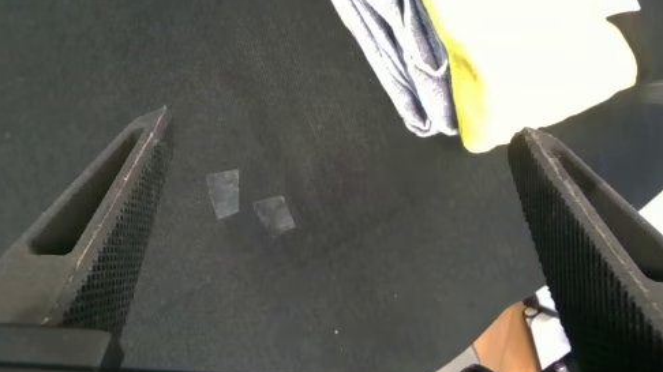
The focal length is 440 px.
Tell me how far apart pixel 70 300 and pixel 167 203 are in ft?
0.641

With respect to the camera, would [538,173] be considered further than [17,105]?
No

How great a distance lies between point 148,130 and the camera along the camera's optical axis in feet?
0.340

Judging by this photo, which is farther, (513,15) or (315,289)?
(315,289)

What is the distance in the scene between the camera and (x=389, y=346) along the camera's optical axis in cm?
33.0

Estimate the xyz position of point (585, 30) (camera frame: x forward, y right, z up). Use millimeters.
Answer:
(272, 151, 93)

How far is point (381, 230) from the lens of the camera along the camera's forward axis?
1.048ft

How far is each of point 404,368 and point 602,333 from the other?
27.5 centimetres

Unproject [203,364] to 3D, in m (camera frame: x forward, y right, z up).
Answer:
(0.270, -0.079, -0.111)

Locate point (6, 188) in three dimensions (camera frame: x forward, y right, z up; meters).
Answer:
(0.216, -0.171, -0.002)

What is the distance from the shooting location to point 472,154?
1.153 ft

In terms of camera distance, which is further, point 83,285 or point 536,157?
point 536,157

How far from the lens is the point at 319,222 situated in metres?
0.297

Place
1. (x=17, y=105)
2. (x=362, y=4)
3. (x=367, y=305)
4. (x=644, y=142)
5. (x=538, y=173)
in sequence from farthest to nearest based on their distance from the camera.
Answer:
1. (x=644, y=142)
2. (x=367, y=305)
3. (x=362, y=4)
4. (x=17, y=105)
5. (x=538, y=173)

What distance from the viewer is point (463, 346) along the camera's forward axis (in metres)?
0.360

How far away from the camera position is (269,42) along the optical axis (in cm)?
27.3

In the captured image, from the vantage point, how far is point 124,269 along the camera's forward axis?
0.086 meters

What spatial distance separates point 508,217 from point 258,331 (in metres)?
0.221

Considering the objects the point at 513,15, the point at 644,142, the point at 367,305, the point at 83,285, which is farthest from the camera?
the point at 644,142

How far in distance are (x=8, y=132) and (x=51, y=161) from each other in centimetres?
2.5

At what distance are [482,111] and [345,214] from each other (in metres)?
0.111

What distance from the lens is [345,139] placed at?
0.988ft
